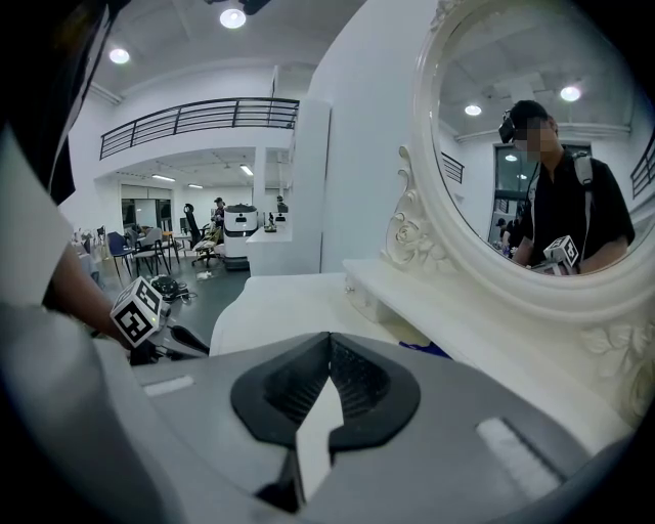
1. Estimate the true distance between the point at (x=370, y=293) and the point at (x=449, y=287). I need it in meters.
0.154
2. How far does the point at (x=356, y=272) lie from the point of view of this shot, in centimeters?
36.7
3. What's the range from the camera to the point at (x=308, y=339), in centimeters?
9.3
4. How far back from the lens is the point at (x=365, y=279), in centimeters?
32.6
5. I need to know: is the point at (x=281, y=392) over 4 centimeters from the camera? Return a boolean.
true
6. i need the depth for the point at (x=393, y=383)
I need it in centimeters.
5.2
